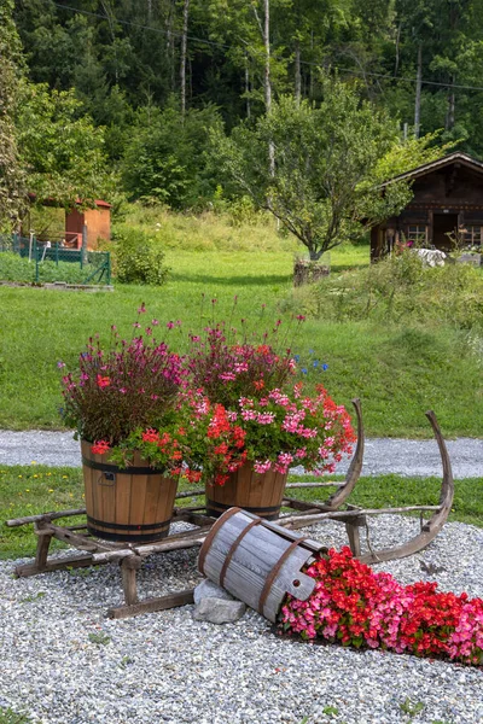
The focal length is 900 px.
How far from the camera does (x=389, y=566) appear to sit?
6434 mm

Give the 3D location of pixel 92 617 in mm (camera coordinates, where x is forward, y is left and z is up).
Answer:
(5180, 857, -1468)

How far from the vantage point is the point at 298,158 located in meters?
29.4

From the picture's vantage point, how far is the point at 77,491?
8.62 meters

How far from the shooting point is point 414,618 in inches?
188

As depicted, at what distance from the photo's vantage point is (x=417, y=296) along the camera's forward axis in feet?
60.2

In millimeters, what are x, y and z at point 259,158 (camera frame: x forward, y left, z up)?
(30016, -583, 6777)

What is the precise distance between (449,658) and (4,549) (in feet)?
11.5

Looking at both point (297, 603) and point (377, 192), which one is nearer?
point (297, 603)

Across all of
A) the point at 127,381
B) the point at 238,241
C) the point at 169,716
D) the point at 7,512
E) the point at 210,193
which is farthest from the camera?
the point at 210,193

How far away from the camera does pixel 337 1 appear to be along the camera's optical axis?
53.4m

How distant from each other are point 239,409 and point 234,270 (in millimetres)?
25017

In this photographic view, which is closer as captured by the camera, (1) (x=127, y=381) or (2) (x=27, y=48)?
(1) (x=127, y=381)

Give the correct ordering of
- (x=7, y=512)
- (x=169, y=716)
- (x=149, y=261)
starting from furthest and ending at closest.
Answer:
(x=149, y=261) → (x=7, y=512) → (x=169, y=716)

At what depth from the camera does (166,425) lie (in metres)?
5.80

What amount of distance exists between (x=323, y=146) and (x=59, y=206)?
977 centimetres

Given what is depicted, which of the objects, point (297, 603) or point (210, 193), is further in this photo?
point (210, 193)

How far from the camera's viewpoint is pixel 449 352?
15.5 m

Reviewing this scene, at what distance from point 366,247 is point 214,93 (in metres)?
24.0

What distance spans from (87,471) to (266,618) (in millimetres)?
1494

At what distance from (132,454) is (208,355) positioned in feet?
4.84

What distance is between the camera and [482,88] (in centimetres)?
5272

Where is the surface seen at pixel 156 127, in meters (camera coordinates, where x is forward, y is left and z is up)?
(49.59, 4.68, 12.92)
